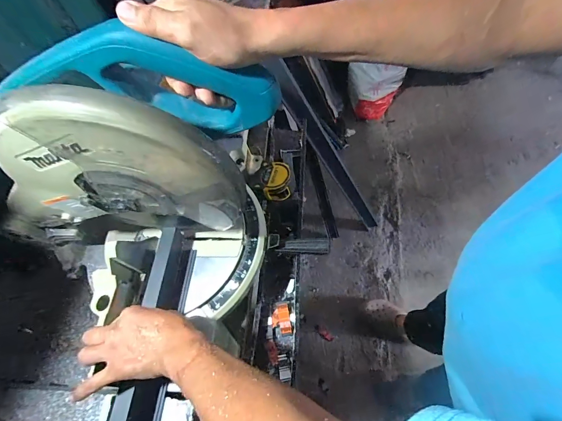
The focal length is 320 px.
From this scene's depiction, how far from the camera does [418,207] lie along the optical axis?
1.533 meters

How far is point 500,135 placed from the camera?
163.8cm

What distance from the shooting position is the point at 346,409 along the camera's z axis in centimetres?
113.3

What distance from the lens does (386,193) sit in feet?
5.103

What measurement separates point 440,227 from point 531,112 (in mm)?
850

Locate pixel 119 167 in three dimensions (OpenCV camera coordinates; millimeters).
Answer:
(-167, -45, 348)

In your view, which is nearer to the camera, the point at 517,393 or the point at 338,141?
the point at 517,393

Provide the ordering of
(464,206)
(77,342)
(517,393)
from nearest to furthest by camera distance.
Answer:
(517,393) → (77,342) → (464,206)

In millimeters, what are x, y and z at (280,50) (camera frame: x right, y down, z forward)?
(1, -151, 299)

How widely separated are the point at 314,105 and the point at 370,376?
4.369 feet

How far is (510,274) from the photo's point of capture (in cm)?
28.9

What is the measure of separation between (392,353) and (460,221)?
28.23 inches

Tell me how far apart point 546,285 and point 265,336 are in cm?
44.1

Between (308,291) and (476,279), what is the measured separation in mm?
1066

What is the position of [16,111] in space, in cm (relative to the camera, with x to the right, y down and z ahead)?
(-22.8, -8.7, 29.5)

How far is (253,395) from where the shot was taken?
246 millimetres

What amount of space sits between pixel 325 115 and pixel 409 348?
1.245 metres

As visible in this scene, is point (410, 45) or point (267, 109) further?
point (267, 109)

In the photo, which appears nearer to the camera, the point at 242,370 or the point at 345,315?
the point at 242,370

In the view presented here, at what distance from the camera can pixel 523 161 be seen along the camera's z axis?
155.6cm

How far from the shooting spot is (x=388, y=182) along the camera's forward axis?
62.17 inches

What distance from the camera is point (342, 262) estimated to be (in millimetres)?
1415

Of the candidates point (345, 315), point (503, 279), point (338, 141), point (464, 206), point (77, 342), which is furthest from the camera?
point (338, 141)
